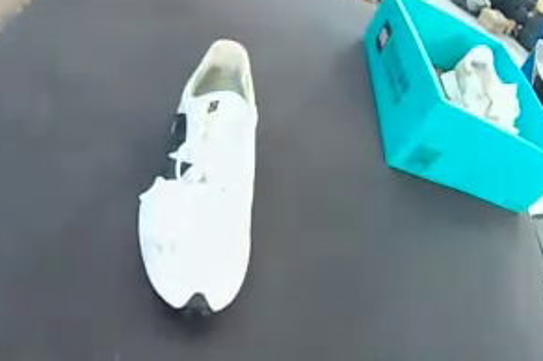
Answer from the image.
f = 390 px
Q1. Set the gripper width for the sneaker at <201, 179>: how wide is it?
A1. 8.8 centimeters.

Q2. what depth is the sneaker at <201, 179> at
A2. 34.9 centimeters.

